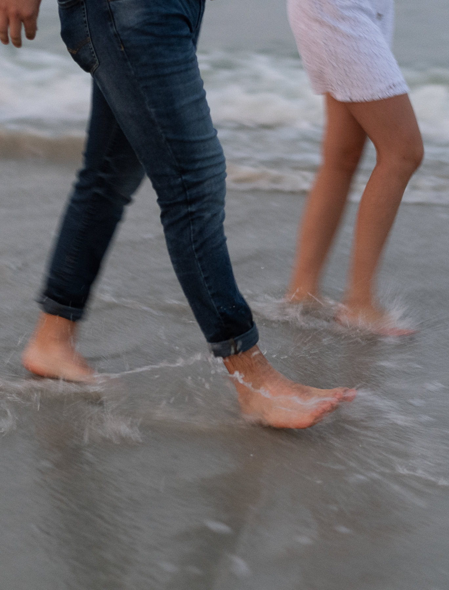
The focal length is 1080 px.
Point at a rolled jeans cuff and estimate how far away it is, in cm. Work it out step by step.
Location: (235, 344)
Endpoints: (211, 352), (258, 335)
Size in the image = sqrt((258 - 211)**2 + (352 - 335)**2) = 50 px
Actual size ~ 11.5 cm
Depth = focal length * actual size / size in the image = 1080 * 11.5 / 50 = 248.4 cm
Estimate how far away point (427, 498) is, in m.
2.30
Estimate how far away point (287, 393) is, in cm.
253.3
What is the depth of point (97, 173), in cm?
259.8
